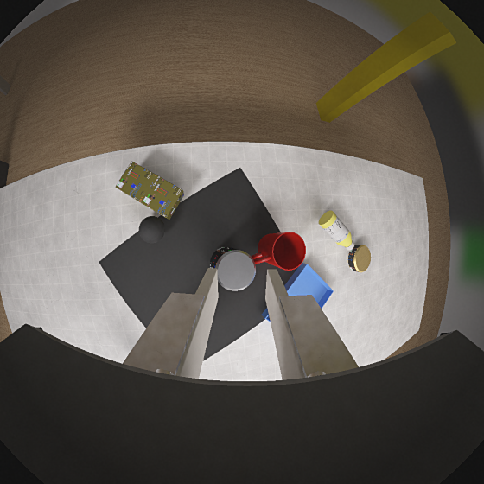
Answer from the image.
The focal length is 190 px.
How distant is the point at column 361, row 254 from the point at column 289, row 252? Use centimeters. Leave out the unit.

26

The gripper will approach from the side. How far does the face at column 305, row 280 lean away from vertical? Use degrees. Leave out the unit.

90

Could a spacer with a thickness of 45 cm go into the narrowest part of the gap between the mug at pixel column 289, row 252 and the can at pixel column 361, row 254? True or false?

false

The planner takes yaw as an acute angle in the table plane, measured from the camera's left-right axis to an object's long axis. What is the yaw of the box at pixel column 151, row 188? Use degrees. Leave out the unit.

30

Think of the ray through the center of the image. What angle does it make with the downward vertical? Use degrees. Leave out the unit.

14

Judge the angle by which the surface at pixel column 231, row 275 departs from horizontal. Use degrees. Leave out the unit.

0

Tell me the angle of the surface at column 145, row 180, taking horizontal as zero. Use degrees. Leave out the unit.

0

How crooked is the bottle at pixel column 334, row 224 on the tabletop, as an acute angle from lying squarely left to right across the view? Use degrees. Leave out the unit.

39

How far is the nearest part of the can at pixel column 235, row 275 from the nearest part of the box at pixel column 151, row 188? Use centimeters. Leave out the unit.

12

